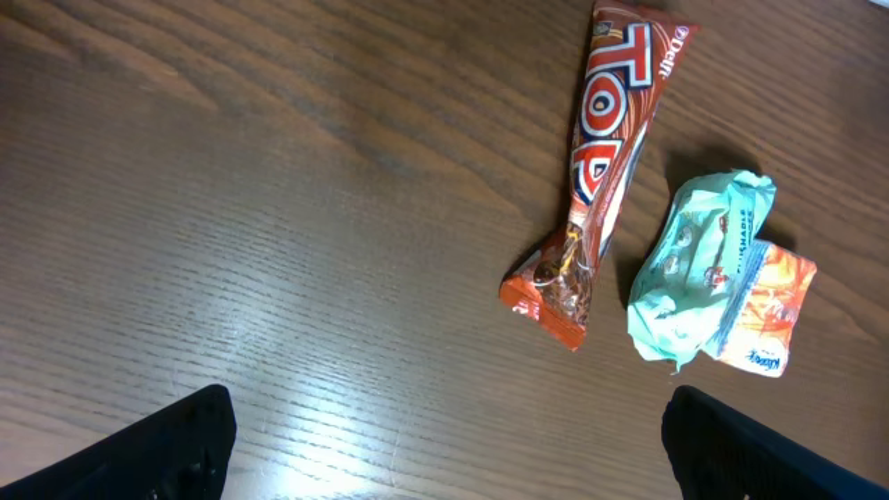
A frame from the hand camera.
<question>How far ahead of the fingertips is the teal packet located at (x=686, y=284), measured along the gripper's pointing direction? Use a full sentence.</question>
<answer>Projected onto the approach axis, the distance from the fingertips to the teal packet located at (x=686, y=284) comes to 142 millimeters.</answer>
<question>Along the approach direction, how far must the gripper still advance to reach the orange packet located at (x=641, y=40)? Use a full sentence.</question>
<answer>For the fingertips to be even with the orange packet located at (x=641, y=40), the arm must advance 167 millimeters.</answer>
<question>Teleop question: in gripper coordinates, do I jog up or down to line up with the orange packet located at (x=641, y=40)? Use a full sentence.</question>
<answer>In the gripper's frame, pointing straight at the orange packet located at (x=641, y=40) requires the gripper to move up.</answer>
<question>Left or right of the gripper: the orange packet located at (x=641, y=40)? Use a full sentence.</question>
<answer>To reach the orange packet located at (x=641, y=40), the hand has to go right.</answer>
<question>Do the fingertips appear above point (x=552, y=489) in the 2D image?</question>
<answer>Yes.</answer>
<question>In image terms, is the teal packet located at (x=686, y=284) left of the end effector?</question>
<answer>no</answer>
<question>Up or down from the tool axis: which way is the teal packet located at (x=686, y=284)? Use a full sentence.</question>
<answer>For pointing at the teal packet located at (x=686, y=284), the required vertical shift in the tool frame is down.</answer>
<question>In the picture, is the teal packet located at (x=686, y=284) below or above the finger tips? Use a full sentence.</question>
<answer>In the picture, the teal packet located at (x=686, y=284) is above the finger tips.</answer>
